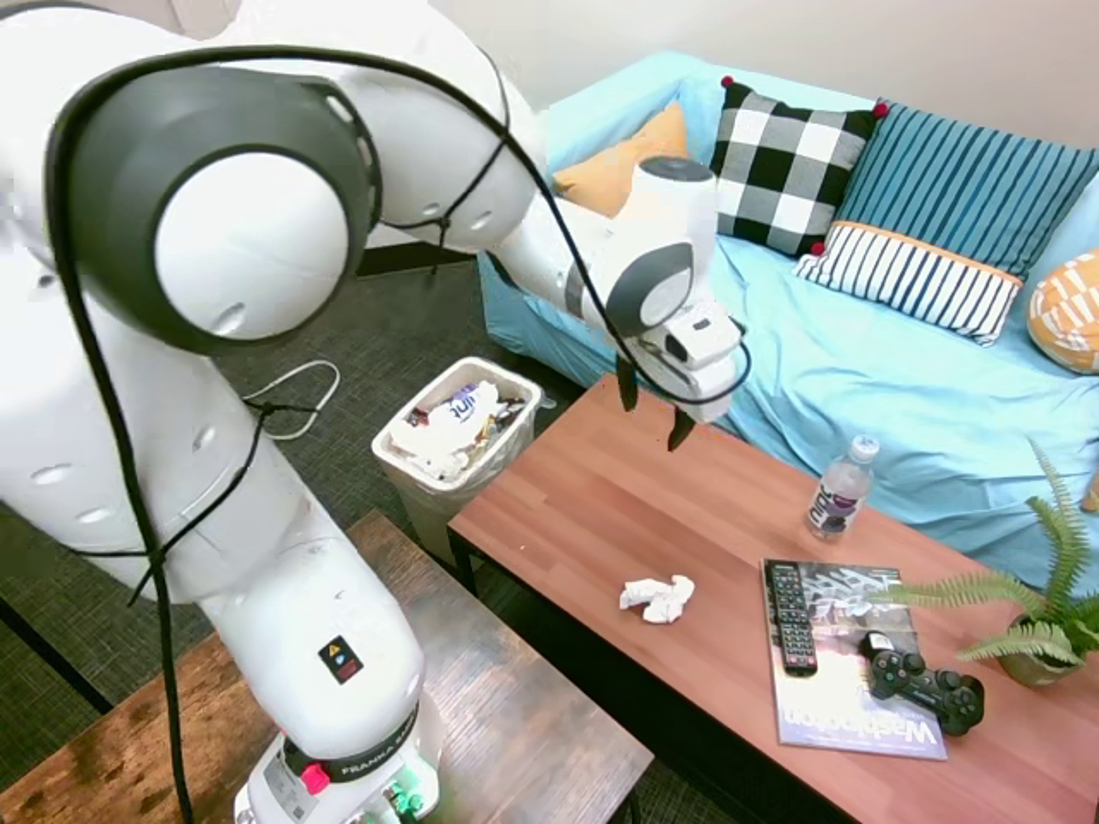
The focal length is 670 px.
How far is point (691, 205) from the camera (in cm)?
58.5
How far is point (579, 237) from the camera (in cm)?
58.4
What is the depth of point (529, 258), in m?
0.610
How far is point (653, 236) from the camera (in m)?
0.572
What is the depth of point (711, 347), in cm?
65.7
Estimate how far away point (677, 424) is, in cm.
77.2
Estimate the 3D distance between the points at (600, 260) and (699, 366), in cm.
17.1
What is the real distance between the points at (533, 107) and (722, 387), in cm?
38.3
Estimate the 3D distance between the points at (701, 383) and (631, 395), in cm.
18.5
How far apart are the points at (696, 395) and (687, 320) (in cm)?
8.2
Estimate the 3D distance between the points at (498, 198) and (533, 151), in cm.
3.5
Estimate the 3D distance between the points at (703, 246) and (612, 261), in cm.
11.3
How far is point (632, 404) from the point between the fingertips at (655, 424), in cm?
4.1
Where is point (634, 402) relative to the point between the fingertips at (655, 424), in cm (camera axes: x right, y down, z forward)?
-2.4, -2.9, 1.8
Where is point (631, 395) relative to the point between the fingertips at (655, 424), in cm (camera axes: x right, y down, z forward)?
-3.0, -3.7, 0.5
